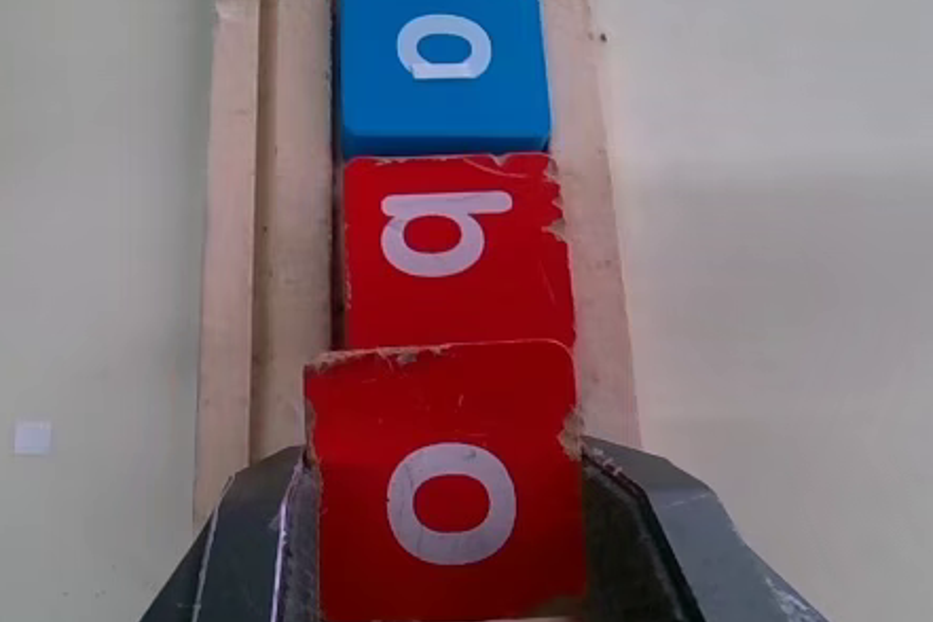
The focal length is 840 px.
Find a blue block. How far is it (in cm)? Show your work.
Location: (443, 85)
Endpoints: (339, 62), (542, 56)
Apparent size = sqrt((542 - 339)^2 + (62 - 56)^2) = 203 px
Physical size: about 3.0 cm
Depth = focal length * physical size / apparent size = 840 * 3.0 / 203 = 12.4 cm
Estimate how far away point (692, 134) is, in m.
0.13
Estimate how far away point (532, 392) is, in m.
0.09
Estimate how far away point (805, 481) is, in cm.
11.3
